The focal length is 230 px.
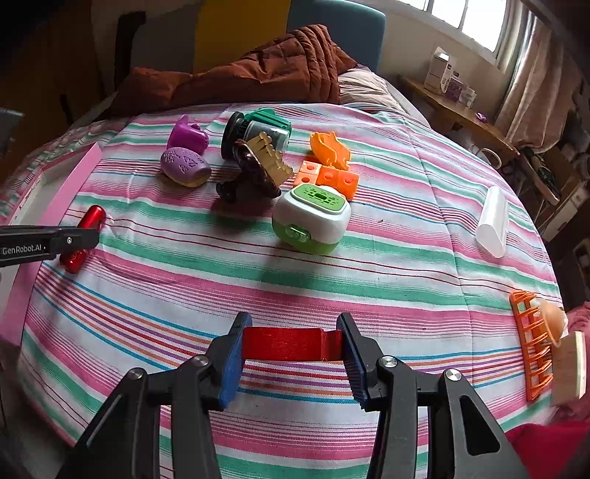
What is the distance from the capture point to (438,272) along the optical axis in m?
0.18

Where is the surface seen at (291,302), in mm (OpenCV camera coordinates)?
(-1, 31, 154)

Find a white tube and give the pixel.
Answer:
(492, 221)

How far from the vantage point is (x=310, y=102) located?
1.197 ft

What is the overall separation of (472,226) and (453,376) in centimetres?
25.2

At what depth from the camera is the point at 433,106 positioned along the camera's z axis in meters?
0.56

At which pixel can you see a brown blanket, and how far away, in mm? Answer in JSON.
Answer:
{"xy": [258, 74], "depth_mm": 320}

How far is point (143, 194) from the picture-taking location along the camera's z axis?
0.635 feet

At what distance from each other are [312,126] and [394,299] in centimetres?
27.2

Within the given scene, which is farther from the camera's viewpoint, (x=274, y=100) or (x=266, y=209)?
(x=274, y=100)

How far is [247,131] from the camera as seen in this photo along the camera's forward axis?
204mm

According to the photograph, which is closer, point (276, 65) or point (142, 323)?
point (142, 323)

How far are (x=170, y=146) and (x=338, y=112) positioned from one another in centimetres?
28.1

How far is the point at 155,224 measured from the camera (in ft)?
0.59

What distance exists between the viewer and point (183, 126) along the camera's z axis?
0.21 metres

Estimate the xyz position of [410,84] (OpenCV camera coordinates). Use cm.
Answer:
(50.7, -74.8, 66.5)

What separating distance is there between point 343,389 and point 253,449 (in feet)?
0.22

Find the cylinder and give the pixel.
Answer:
[93,218]

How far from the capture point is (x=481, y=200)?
0.26 m

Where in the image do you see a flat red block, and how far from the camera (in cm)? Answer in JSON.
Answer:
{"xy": [288, 345], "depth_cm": 9.5}

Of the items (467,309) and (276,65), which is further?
(276,65)

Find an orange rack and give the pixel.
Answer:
(531, 346)
